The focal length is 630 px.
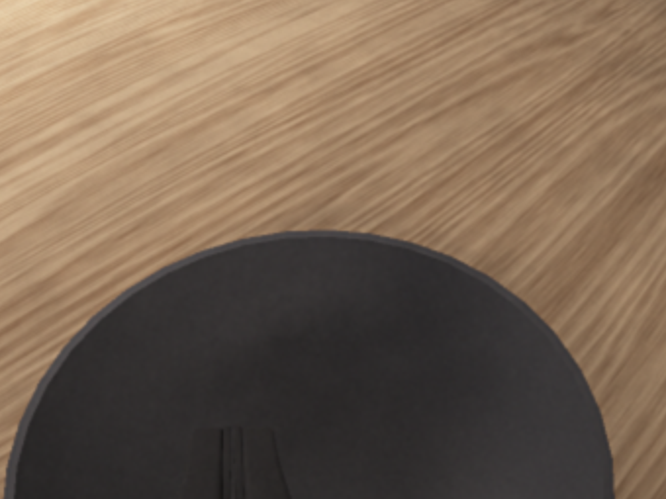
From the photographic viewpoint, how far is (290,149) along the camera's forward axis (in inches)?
11.86

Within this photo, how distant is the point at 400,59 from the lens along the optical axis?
1.177 ft

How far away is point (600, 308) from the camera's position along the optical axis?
0.231m

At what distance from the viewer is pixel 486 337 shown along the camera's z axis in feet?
0.600

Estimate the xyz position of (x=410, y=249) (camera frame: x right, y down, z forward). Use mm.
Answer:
(23, 0, 190)

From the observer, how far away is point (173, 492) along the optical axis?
6.99 inches

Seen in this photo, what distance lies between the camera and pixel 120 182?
288mm

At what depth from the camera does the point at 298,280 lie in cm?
20.0

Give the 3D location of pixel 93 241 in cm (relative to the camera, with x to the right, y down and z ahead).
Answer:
(-10.5, -0.3, 26.1)

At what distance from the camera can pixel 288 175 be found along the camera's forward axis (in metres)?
0.288
